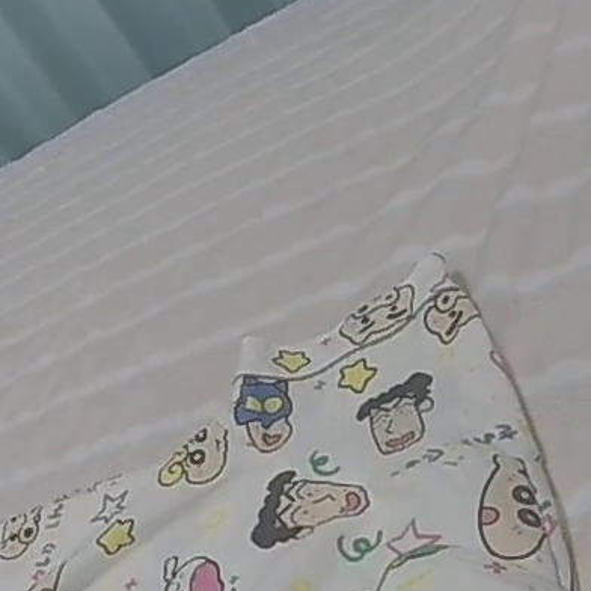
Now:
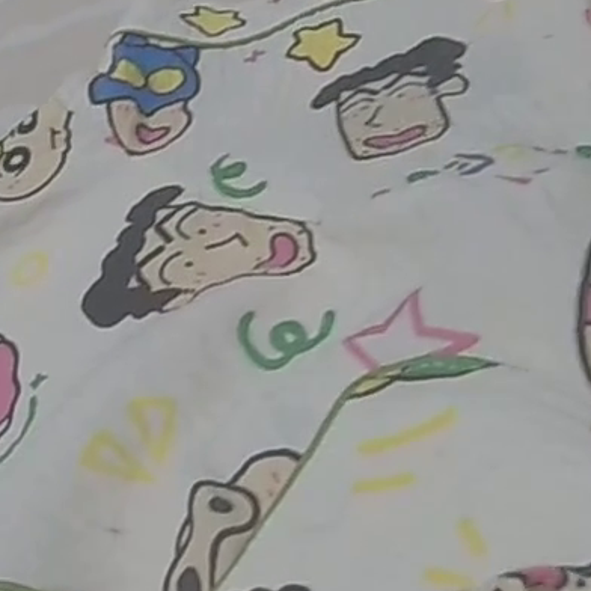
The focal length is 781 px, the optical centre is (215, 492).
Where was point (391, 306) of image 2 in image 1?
[404, 527]
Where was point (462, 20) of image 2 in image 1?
[429, 359]
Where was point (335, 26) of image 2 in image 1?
[362, 363]
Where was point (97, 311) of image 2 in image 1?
[260, 540]
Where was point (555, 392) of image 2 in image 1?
[471, 554]
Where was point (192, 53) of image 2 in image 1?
[284, 385]
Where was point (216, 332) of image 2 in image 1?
[326, 546]
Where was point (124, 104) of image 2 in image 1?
[254, 422]
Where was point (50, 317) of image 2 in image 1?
[234, 545]
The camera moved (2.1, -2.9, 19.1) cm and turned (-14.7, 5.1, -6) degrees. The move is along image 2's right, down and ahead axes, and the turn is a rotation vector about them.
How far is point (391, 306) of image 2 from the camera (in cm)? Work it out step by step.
In image 1: (404, 527)
Lens distortion: small
Without the rotation = (404, 527) rotated by (14.7, -5.1, 6) degrees = (340, 342)
Disparity in x = 340 - 391 = -51 px
Pixels from centre = 340 - 215 = 125 px
Depth = (focal length × move right - pixels from centre × move ahead) / disparity = (781 × 2.1 - 125 × 19.1) / (-51) = (1640.1 - 2387.5) / (-51) = -747.4 / (-51) = 14.7 cm
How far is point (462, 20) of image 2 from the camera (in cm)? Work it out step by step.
In image 1: (429, 359)
Lens distortion: too large to triangulate
Depth ≈ 19.3 cm
